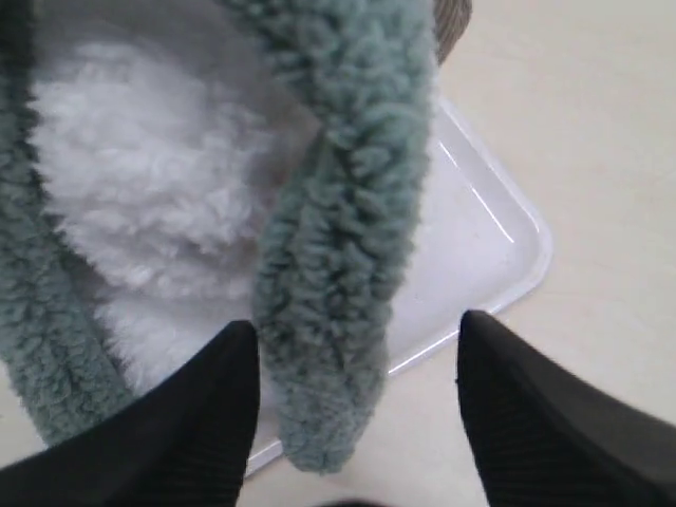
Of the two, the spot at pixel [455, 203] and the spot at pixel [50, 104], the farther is the spot at pixel [455, 203].
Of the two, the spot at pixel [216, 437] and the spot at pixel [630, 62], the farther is the spot at pixel [630, 62].
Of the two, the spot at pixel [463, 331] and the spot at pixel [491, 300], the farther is the spot at pixel [491, 300].
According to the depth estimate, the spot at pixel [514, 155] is 306 mm from the camera.
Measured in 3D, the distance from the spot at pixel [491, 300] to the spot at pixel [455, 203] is 57 mm.
